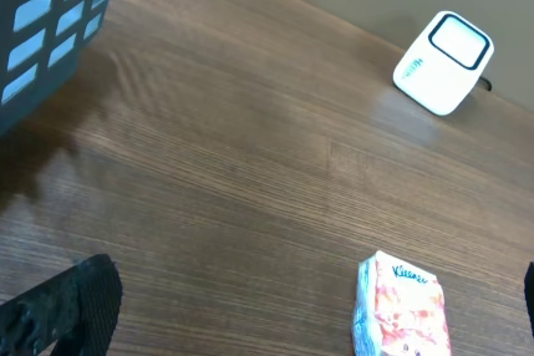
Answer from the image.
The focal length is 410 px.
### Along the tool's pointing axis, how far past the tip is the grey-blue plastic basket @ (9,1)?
3.5 in.

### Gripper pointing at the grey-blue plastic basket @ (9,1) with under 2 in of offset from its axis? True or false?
False.

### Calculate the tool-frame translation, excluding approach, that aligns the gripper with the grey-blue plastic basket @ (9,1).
Left by 4.8 in, then up by 2.0 in.

